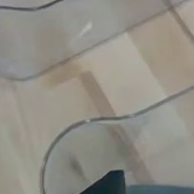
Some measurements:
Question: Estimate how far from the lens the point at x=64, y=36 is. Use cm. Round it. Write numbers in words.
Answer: Thirty-four centimetres

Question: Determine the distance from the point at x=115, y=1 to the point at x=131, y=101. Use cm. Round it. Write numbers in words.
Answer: Ten centimetres

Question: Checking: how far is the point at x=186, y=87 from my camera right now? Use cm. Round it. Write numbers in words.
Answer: Thirty-one centimetres

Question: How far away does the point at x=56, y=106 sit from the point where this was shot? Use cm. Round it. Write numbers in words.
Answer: Thirty-two centimetres

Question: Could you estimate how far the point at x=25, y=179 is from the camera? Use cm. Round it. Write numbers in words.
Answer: Thirty centimetres

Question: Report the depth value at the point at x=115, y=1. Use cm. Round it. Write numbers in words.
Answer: Thirty-five centimetres

